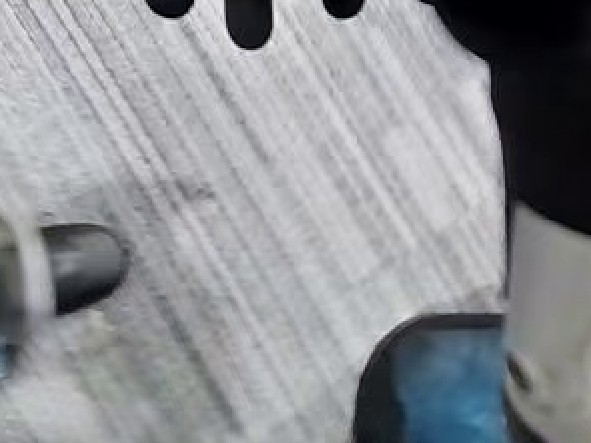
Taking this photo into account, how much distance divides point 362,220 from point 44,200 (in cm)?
26.0

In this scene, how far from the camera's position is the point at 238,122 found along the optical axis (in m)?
0.508

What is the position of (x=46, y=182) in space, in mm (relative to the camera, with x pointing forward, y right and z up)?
(463, -188, 31)

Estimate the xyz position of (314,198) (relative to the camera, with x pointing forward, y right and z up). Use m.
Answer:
(0.525, 0.017, 0.022)

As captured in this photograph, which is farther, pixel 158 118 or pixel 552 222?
pixel 158 118

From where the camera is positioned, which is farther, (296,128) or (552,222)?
(296,128)

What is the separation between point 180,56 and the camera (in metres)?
0.496

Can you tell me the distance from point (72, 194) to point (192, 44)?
0.513 ft

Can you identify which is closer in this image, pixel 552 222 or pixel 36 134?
pixel 552 222

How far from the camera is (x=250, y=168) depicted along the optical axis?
1.672 feet

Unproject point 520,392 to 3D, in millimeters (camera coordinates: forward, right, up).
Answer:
(81, 29, -22)

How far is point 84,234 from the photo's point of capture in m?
0.445

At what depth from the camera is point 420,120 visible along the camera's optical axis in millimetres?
563

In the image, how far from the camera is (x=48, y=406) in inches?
18.23

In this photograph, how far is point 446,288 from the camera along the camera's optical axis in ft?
1.832

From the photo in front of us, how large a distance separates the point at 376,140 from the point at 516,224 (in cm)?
49.3

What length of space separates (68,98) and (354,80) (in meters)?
0.247

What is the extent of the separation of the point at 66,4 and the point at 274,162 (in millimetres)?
211

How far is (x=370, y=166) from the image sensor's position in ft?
1.782

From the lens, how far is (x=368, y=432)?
1.657 feet

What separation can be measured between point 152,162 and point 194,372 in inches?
6.60
